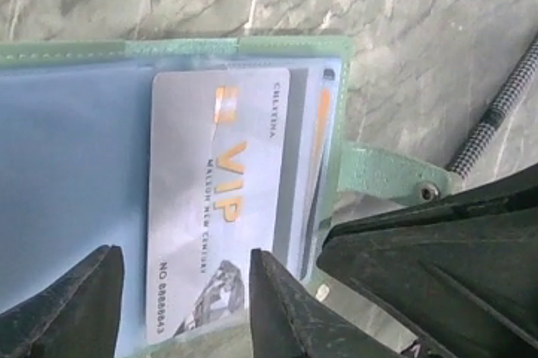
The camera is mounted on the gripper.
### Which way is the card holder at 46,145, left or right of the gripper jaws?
Left.

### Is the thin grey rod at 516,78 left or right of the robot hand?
Right.

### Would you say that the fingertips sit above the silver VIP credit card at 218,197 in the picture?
No.

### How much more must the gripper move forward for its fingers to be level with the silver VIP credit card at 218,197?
38 millimeters.

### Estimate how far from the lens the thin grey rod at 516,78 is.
313 millimeters.

